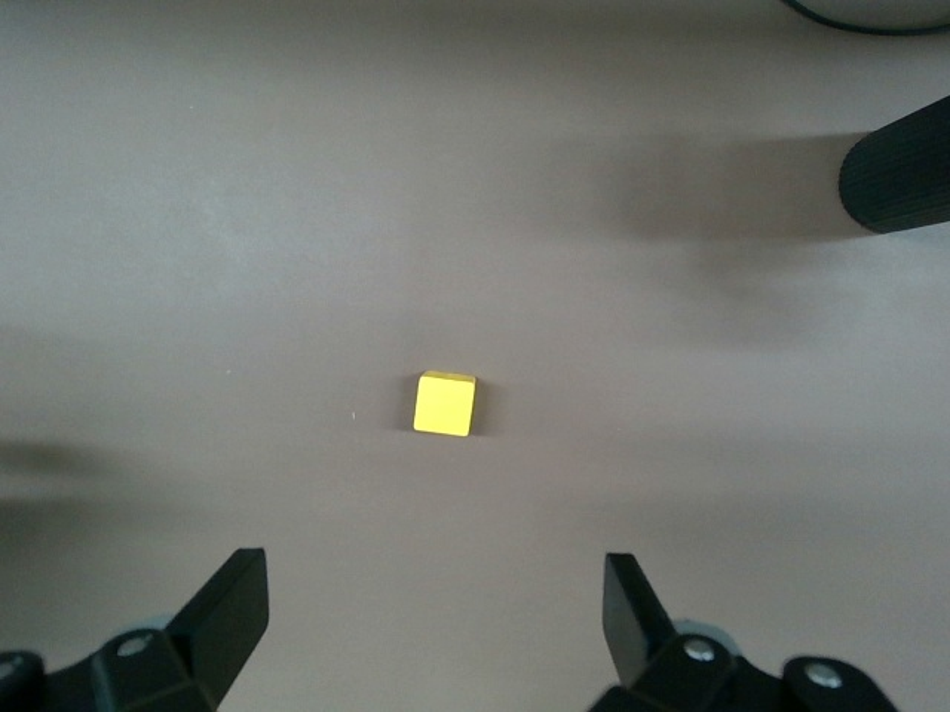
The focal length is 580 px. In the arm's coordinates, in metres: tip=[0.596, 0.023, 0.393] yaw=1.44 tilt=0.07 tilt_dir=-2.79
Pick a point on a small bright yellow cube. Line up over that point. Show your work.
Small bright yellow cube: pixel (447, 393)
Spot straight below the gripper: (477, 396)
Offset right in the image ≈ -0.025 m
Offset up in the image ≈ 0.009 m
Image right, in the arm's axes = (cos(yaw), sin(yaw)) = (cos(1.44), sin(1.44)) = (0.130, 0.991)
Image up, in the arm's axes = (-sin(yaw), cos(yaw)) = (-0.991, 0.130)
Move = offset right × image right + offset up × image up = -0.025 × (0.130, 0.991) + 0.009 × (-0.991, 0.130) = (-0.012, -0.024) m
Goal = tip + move = (0.596, 0.023) + (-0.012, -0.024) = (0.584, -0.001) m
Distance to move = √((-0.012)² + (-0.024)²) = 0.027 m
Already lined up (within 0.02 m)? 0.027 ≥ 0.02, so no
